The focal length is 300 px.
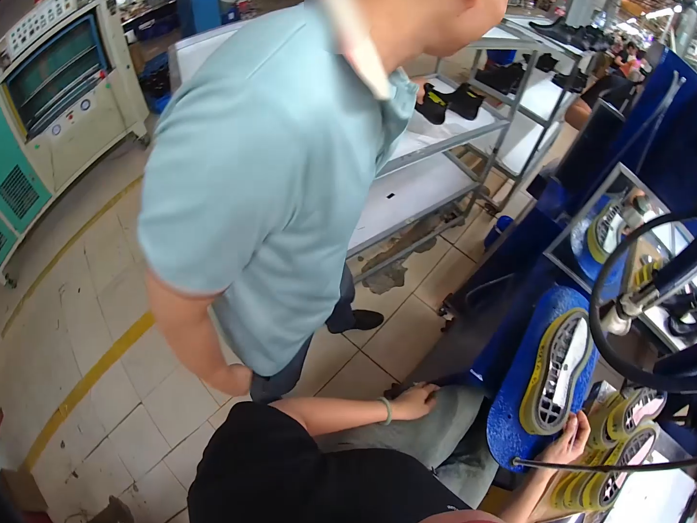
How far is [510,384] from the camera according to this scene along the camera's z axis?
0.438m

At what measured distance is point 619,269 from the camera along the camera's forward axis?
0.561 meters

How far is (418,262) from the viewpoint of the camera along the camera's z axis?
1.559m

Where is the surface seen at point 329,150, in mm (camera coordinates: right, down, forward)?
(-15, -77, 198)

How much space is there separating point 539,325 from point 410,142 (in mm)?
708

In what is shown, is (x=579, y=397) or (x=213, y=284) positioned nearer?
(x=213, y=284)

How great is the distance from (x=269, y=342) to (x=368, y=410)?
208 millimetres

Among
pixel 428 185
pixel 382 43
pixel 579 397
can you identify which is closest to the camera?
pixel 382 43

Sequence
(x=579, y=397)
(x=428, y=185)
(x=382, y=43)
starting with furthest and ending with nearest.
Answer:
(x=428, y=185)
(x=579, y=397)
(x=382, y=43)

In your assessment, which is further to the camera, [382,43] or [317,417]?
[317,417]

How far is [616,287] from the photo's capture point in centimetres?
58.1

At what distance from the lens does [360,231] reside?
3.872 feet

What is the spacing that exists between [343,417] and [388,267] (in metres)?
1.133

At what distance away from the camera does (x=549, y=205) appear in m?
0.741

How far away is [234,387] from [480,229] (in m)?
1.606

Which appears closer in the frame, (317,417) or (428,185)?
(317,417)

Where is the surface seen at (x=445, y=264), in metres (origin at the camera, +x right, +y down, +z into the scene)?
(0.524, 0.020, 1.558)

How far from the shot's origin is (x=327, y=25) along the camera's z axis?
0.570 ft

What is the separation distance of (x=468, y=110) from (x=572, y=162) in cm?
53.9

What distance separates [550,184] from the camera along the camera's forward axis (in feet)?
2.591

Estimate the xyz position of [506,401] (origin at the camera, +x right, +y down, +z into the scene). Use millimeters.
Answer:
(269, 255, 427)

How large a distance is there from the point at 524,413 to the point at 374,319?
0.999 meters

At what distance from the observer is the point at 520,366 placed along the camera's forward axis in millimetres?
450
